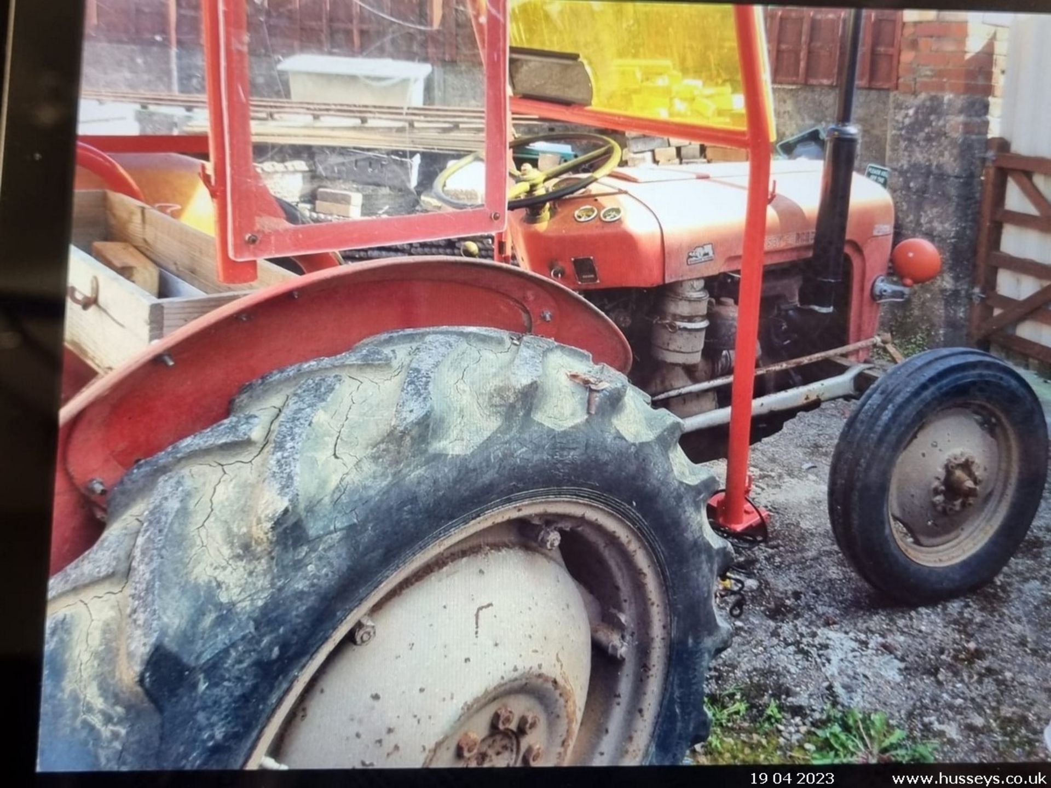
Prompt: What's the camera depth reading for the wooden crate, in feet? Just the number.
Response: 6.9

Prompt: What is the length of the wheel rim at (x=492, y=653) at its widest or tallest, whichever is longer, in feet? Just the number.
Response: 2.5

